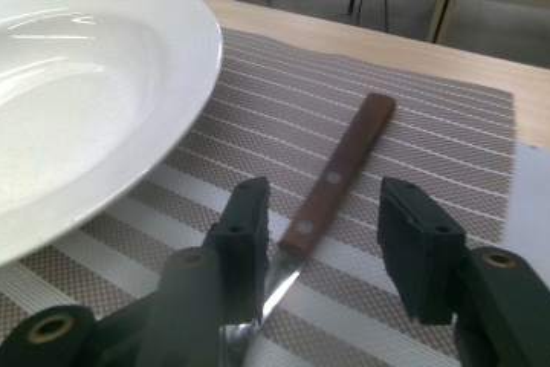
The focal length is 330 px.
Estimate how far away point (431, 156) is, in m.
0.156
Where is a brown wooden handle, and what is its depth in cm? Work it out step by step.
Pixel: (315, 214)
Edges: (325, 167), (352, 183)
Size in the image = sqrt((352 - 325)^2 + (183 - 167)^2) = 31 px
Actual size ≈ 1.3 cm
Depth = focal length * actual size / size in the image = 330 * 1.3 / 31 = 13.8 cm
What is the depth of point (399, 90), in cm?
19.7
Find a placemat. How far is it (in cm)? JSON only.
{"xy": [291, 90], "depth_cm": 19.2}
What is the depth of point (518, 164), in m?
0.150
